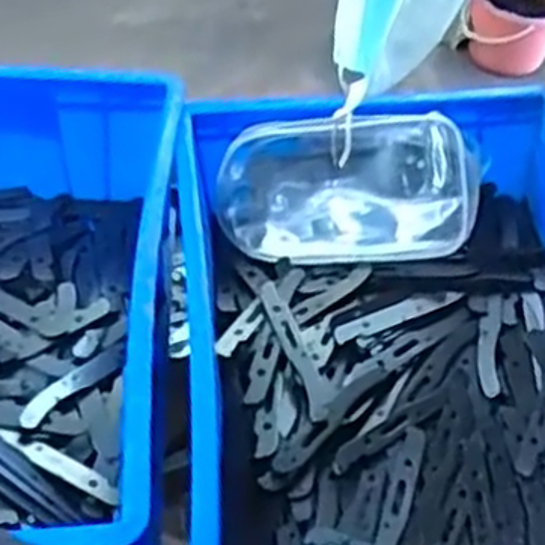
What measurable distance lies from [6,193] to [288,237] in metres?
0.25

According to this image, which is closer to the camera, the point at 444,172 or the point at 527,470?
the point at 527,470

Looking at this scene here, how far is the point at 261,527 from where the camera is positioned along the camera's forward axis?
610 millimetres

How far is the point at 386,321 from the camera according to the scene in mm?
709

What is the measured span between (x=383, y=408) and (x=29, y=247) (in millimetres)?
305

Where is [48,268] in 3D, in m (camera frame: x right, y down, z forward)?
(-0.169, -0.003, 0.764)

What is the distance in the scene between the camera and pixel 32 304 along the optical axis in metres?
0.75

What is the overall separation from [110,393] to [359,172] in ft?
0.81

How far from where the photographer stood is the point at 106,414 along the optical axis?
2.240ft

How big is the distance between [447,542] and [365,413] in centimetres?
10.3

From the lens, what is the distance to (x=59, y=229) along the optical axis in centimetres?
78.9

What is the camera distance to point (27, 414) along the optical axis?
2.158 ft

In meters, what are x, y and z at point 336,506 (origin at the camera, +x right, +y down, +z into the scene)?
(0.042, 0.152, 0.634)

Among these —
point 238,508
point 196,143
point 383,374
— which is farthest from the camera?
point 196,143

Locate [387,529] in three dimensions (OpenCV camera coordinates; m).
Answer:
(0.073, 0.162, 0.616)

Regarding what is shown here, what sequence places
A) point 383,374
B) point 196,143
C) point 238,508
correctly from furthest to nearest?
point 196,143, point 383,374, point 238,508

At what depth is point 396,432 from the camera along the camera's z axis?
65.9cm

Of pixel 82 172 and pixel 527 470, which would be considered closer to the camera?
pixel 527 470

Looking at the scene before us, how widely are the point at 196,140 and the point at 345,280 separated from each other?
15.9 centimetres

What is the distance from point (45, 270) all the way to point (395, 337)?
27.2cm

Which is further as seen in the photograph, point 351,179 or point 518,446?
point 351,179

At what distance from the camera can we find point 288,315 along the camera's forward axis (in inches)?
27.89

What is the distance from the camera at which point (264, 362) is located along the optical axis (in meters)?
0.68
